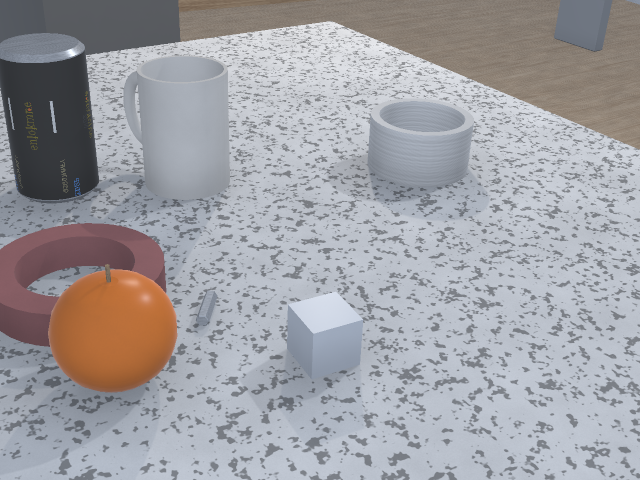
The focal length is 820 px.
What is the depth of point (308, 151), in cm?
77.1
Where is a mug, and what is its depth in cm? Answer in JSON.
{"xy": [181, 125], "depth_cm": 64.3}
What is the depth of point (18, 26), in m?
1.921
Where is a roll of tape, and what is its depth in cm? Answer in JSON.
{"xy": [416, 148], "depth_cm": 69.5}
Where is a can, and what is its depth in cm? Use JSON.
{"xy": [49, 116], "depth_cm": 62.2}
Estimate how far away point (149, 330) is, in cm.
43.7
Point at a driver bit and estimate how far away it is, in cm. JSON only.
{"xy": [206, 308], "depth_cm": 52.6}
